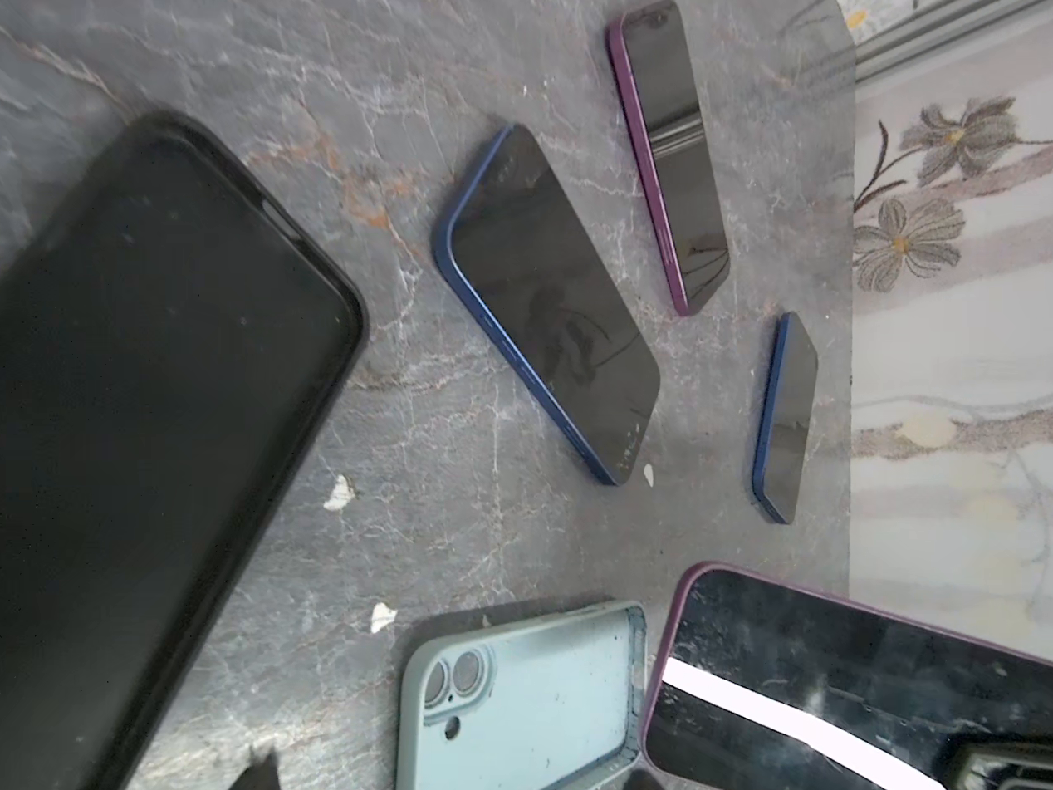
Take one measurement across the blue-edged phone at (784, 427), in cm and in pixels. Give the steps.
Physical span: about 15.2 cm
Endpoints: (770, 515), (802, 322)
Apparent span = sqrt((802 - 770)^2 + (515 - 322)^2) = 196 px
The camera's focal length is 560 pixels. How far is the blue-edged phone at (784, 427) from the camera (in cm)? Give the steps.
Distance from the camera = focal length * physical span / apparent span = 560 * 15.2 / 196 = 43.4 cm
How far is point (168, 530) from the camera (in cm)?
13.6
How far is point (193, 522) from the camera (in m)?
0.140
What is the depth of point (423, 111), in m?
0.196
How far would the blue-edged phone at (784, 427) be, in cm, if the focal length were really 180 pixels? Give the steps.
Distance from the camera = focal length * physical span / apparent span = 180 * 15.2 / 196 = 14.0 cm
